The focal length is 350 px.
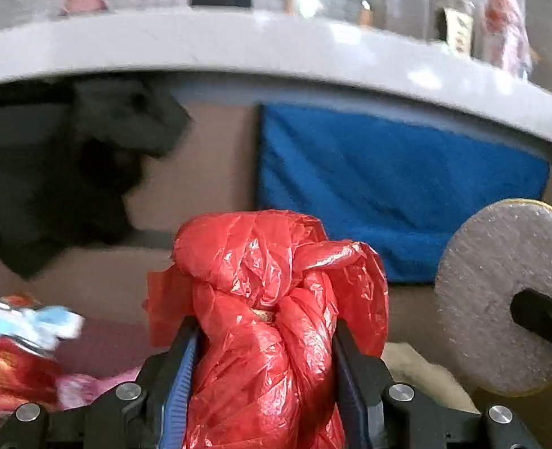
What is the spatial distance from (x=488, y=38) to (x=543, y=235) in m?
0.59

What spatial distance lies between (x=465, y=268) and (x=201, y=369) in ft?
0.51

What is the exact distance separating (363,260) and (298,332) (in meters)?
0.04

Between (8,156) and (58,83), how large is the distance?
0.09m

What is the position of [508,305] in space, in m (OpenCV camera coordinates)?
(0.124, 0.041, 0.150)

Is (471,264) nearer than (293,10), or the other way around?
(471,264)

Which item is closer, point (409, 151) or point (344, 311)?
point (344, 311)

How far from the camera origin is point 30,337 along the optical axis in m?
0.26

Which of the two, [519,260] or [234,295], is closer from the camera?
[234,295]

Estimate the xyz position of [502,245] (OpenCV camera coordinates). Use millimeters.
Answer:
(119, 10, 154)

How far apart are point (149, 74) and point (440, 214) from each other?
12.35 inches

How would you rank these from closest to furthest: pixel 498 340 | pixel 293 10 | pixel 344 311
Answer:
1. pixel 344 311
2. pixel 498 340
3. pixel 293 10

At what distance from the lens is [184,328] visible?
4.13 inches

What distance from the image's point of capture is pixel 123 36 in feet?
0.79

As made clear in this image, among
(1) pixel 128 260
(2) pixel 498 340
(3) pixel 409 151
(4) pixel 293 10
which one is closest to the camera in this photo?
(2) pixel 498 340

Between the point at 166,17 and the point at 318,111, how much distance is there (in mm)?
157

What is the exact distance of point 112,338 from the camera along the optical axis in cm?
34.2

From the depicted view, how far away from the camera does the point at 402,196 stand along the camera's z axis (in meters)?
0.33

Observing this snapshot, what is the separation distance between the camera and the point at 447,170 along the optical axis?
12.56 inches

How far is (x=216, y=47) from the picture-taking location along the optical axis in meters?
0.25

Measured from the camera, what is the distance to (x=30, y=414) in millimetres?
58

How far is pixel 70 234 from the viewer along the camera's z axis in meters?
0.29

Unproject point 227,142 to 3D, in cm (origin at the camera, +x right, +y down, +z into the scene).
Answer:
(-4.4, -7.5, 30.7)
